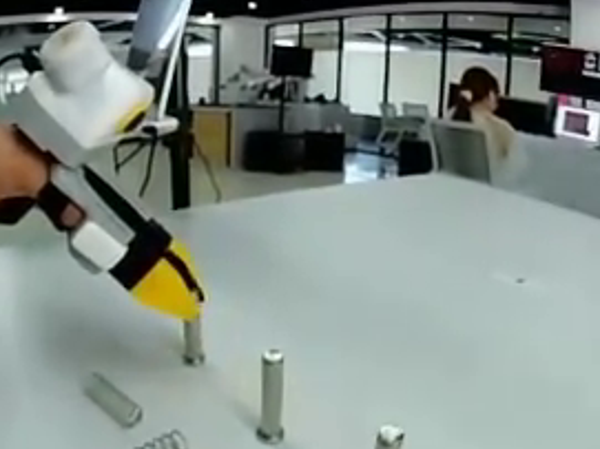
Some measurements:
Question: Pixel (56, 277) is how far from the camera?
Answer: 0.47 metres

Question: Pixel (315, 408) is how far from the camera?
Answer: 0.28 metres

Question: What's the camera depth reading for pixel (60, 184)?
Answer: 0.25 metres

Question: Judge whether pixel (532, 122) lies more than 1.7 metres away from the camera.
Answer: yes

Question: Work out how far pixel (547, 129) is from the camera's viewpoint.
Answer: 3.63 metres

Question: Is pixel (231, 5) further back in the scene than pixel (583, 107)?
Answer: yes

